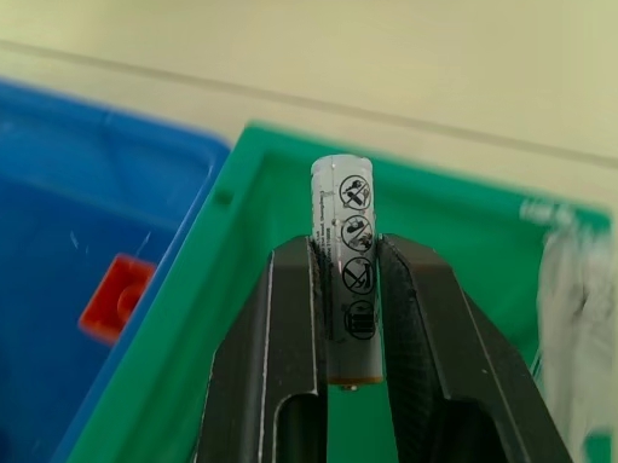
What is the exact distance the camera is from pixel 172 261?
153 millimetres

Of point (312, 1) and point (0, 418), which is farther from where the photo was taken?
point (312, 1)

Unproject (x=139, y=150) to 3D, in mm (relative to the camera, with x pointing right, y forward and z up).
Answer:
(-70, 191, 33)

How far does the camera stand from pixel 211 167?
0.575 ft

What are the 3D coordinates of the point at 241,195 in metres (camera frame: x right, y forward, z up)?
(-0.022, 0.155, 0.012)

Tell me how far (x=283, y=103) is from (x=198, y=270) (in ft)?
0.557

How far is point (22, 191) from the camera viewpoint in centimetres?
23.8

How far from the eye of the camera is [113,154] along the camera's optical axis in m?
0.201

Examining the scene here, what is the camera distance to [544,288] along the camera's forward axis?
142 mm

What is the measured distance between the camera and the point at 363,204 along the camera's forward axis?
9.8 centimetres

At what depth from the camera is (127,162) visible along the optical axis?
0.662ft

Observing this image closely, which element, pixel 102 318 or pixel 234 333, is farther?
pixel 102 318

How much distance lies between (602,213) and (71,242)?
0.711 feet

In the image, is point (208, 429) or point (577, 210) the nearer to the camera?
point (208, 429)

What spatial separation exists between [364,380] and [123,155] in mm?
152

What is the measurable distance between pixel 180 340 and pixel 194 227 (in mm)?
35

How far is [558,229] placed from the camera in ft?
0.482

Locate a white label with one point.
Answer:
[570,285]
